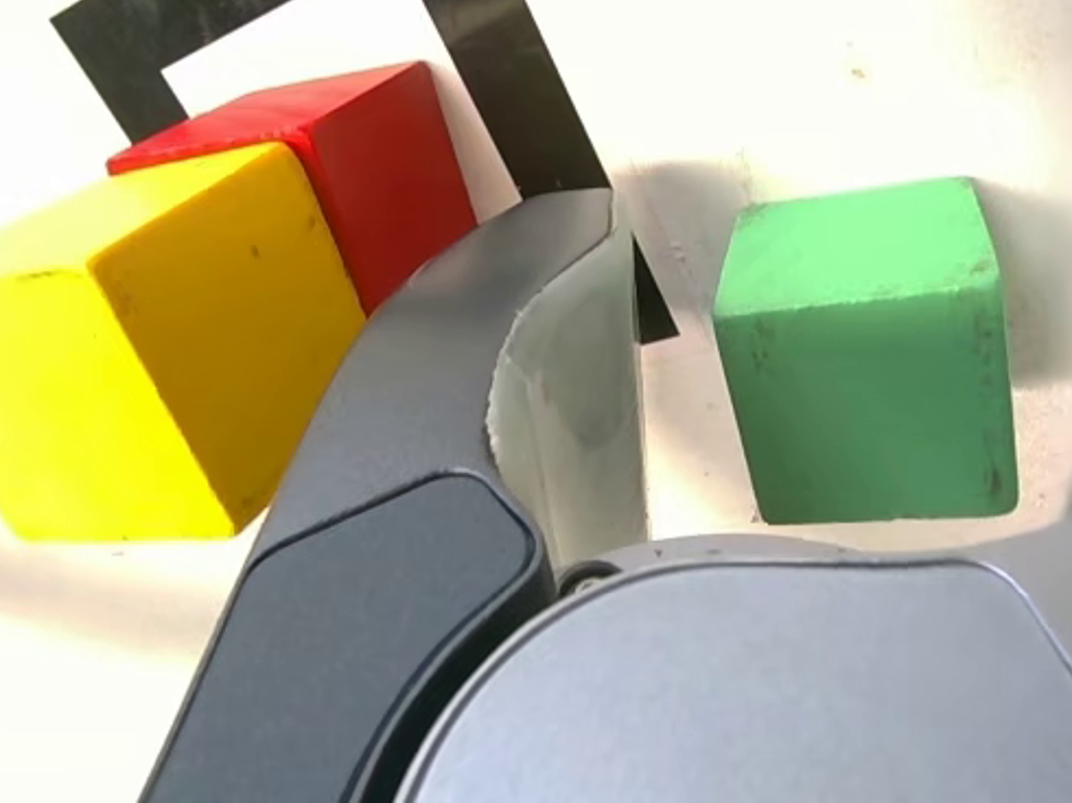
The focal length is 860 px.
Q1. Length of the green cube near (x=863, y=346)?
A1. My estimate is 55 mm.

Q2. What's the depth to the red cube near (x=375, y=158)?
A2. Estimated at 141 mm.

Q3. Do you know how wide the green cube near (x=863, y=346) is?
A3. Something like 38 mm.

Q4. I want the one farther from the camera, the green cube near (x=863, y=346) or the yellow cube near (x=125, y=331).
A4. The green cube is the farther one.

